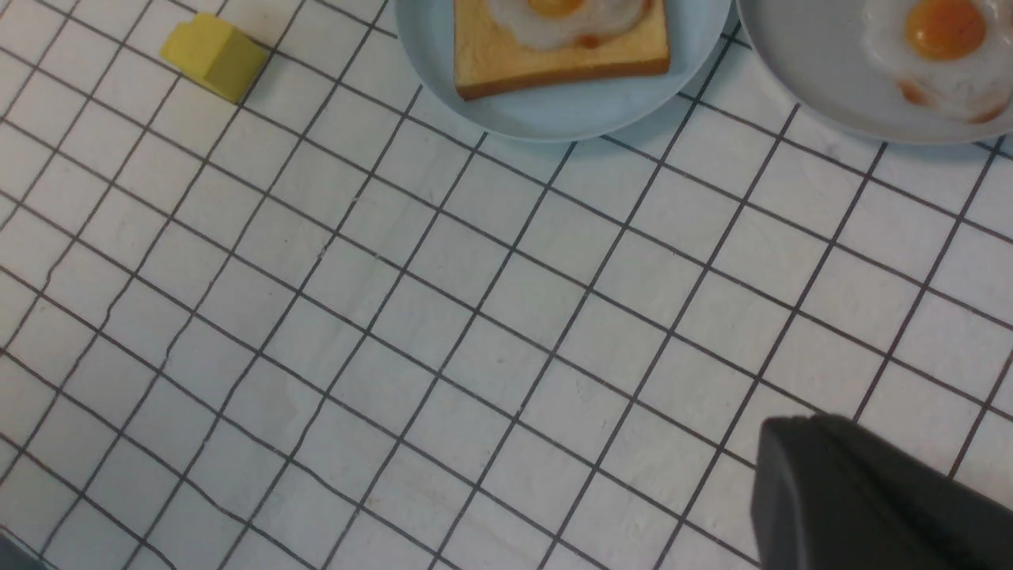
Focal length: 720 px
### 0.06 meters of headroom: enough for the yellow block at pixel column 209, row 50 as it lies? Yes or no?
yes

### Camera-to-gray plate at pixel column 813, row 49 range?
approximately 0.385 meters

